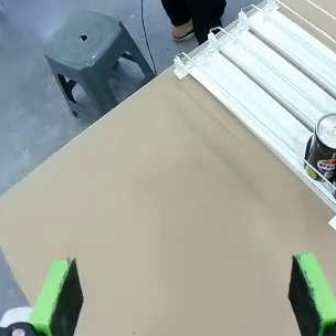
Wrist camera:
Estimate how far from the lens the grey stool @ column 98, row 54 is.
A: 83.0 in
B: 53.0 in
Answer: B
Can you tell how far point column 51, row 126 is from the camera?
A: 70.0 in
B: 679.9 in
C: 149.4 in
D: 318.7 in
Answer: A
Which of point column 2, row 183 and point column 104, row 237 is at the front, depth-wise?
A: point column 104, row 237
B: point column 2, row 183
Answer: A
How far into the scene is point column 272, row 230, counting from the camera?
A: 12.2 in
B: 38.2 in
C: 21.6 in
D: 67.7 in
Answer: C
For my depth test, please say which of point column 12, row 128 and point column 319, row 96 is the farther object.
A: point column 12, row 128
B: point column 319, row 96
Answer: A
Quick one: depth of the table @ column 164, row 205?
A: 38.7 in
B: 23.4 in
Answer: B
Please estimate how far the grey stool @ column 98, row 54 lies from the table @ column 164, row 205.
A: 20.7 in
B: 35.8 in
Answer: B
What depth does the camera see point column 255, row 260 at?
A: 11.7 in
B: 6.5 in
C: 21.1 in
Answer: C
